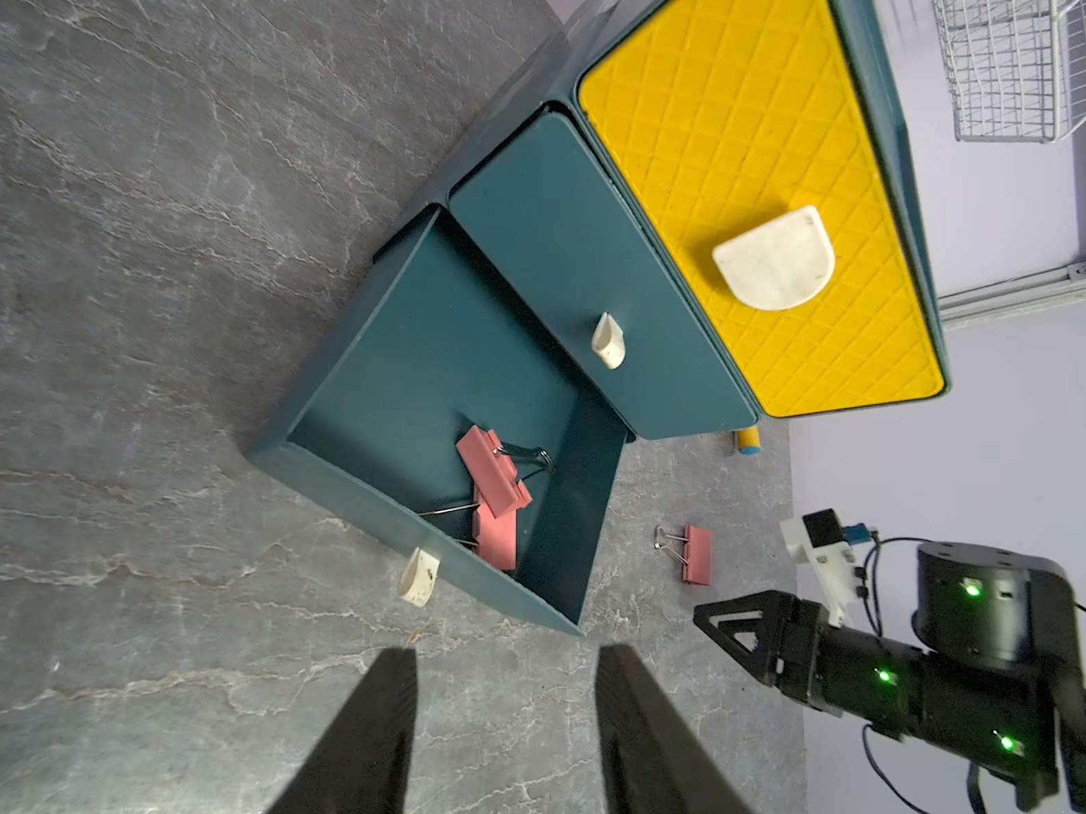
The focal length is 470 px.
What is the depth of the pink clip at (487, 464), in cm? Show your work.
Actual span ≈ 5.3 cm
Edge pixels: (469, 429), (512, 510)
Apparent span = sqrt((512 - 469)^2 + (510 - 429)^2) = 92 px
Depth = focal length * actual span / apparent span = 470 * 5.3 / 92 = 27.1 cm
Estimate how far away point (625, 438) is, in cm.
30.4
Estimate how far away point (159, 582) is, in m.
0.184
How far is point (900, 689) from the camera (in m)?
0.302
